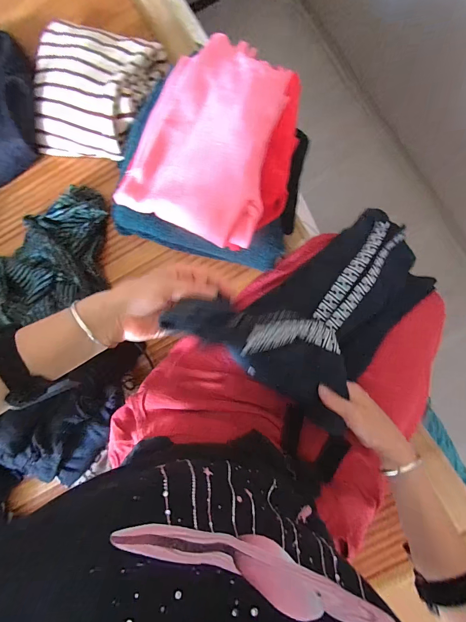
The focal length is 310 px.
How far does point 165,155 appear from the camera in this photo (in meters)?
0.430

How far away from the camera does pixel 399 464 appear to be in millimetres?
368

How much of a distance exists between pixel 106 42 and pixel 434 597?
922 millimetres

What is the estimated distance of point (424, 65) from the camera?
0.854 metres

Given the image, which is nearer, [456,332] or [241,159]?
[241,159]

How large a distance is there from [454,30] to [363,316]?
2.661 feet

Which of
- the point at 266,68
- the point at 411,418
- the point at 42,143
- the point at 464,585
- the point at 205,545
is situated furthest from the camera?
the point at 42,143

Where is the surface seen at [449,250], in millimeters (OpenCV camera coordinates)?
(749, -208, 1064)

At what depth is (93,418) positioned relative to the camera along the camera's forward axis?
508 mm

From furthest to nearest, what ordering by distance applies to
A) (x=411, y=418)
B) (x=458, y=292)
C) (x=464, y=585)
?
1. (x=458, y=292)
2. (x=411, y=418)
3. (x=464, y=585)

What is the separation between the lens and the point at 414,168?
3.353 feet

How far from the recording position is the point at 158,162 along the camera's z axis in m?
0.430

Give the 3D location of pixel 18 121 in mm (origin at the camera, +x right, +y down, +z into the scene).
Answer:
(-389, -344, 560)

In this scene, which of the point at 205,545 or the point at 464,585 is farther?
the point at 464,585

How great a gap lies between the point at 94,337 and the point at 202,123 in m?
0.317

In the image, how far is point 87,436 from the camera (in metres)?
0.508

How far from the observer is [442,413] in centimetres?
117.0

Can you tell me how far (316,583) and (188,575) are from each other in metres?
0.107

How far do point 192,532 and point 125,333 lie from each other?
0.608 feet

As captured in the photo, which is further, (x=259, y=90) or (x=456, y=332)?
(x=456, y=332)

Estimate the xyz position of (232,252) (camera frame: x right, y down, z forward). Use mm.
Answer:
(-1, -90, 480)

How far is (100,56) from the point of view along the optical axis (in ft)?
1.721

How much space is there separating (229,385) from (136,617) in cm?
30.7
